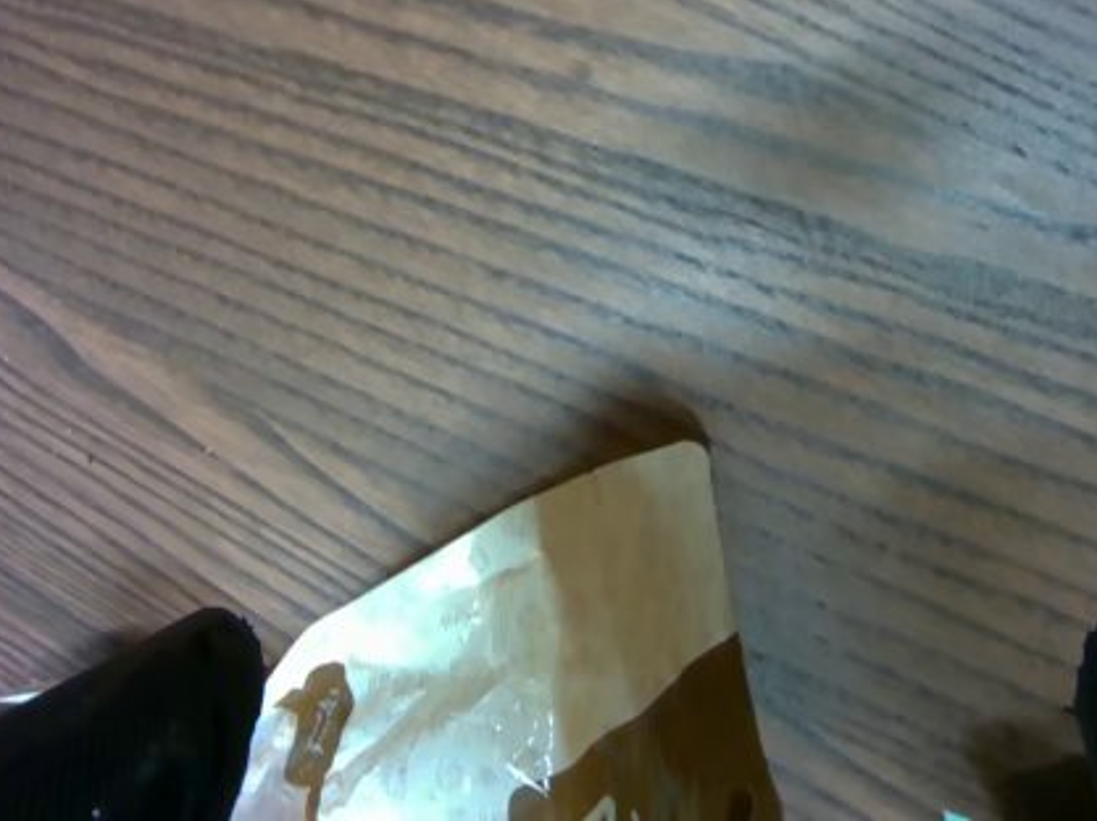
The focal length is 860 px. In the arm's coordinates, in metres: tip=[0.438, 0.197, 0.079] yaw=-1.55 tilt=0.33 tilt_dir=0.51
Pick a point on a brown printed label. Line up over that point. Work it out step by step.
Brown printed label: pixel (677, 767)
Spot straight below the gripper: (739, 459)
Offset right in the image ~ -0.008 m
Offset up in the image ~ -0.050 m
Image right, in the arm's axes = (cos(yaw), sin(yaw)) = (cos(-1.55), sin(-1.55)) = (0.021, -1.000)
Image up, in the arm's axes = (-sin(yaw), cos(yaw)) = (1.000, 0.021)
Move = offset right * image right + offset up * image up = -0.008 * (0.021, -1.000) + (-0.050) * (1.000, 0.021) = (-0.050, 0.007) m
Goal = tip + move = (0.438, 0.197) + (-0.050, 0.007) = (0.388, 0.204) m
Distance to move = sqrt((-0.050)**2 + 0.007**2) = 0.050 m
Lined up to begin with (within 0.02 m)? 0.050 >= 0.02, so no
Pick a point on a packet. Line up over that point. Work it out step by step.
Packet: pixel (514, 690)
Spot straight below the gripper: (739, 459)
Offset right in the image ~ -0.034 m
Offset up in the image ~ -0.029 m
Image right, in the arm's axes = (cos(yaw), sin(yaw)) = (cos(-1.55), sin(-1.55)) = (0.021, -1.000)
Image up, in the arm's axes = (-sin(yaw), cos(yaw)) = (1.000, 0.021)
Move = offset right * image right + offset up * image up = -0.034 * (0.021, -1.000) + (-0.029) * (1.000, 0.021) = (-0.030, 0.033) m
Goal = tip + move = (0.438, 0.197) + (-0.030, 0.033) = (0.408, 0.230) m
Distance to move = sqrt((-0.030)**2 + 0.033**2) = 0.045 m
Lined up to begin with (within 0.02 m)? 0.045 >= 0.02, so no
